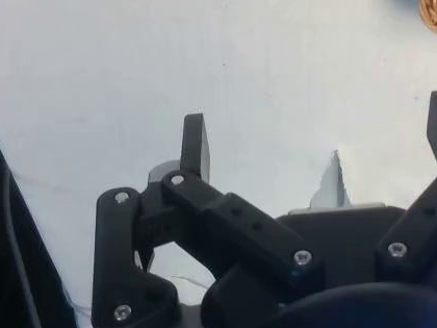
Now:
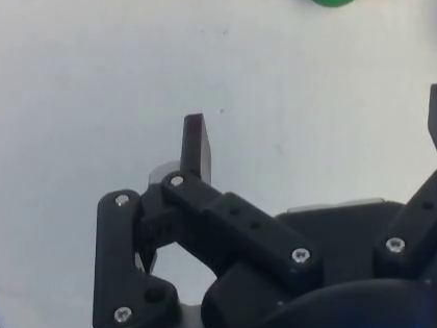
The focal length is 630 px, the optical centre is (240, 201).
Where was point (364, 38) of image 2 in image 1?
[332, 9]
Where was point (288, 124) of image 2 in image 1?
[275, 76]
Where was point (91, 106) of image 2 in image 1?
[122, 65]
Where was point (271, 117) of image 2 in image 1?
[262, 70]
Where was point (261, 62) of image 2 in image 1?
[254, 29]
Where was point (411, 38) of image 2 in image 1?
[367, 9]
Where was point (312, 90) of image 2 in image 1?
[293, 49]
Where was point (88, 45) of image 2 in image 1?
[122, 18]
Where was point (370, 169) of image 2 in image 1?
[339, 109]
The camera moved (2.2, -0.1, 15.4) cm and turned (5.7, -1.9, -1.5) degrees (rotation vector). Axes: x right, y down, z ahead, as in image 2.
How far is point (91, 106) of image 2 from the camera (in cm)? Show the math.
In image 1: (122, 65)
Lens distortion: small
Without the rotation = (122, 65) rotated by (-5.7, 1.9, 1.5) degrees = (148, 127)
Parallax in x = 148 - 91 = 57 px
Pixels from centre = 148 - 240 = -92 px
Depth = (focal length × move right - pixels from centre × move ahead) / parallax = (630 × 2.2 - (-92) × 15.4) / 57 = (1386 - (-1416.8)) / 57 = 2802.8 / 57 = 49.2 cm
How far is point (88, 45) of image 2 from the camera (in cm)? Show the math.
In image 1: (122, 18)
Lens distortion: small
Without the rotation = (122, 18) rotated by (-5.7, 1.9, 1.5) degrees = (150, 82)
Parallax in x = 150 - 88 = 62 px
Pixels from centre = 150 - 240 = -90 px
Depth = (focal length × move right - pixels from centre × move ahead) / parallax = (630 × 2.2 - (-90) × 15.4) / 62 = (1386 - (-1386)) / 62 = 2772 / 62 = 44.7 cm
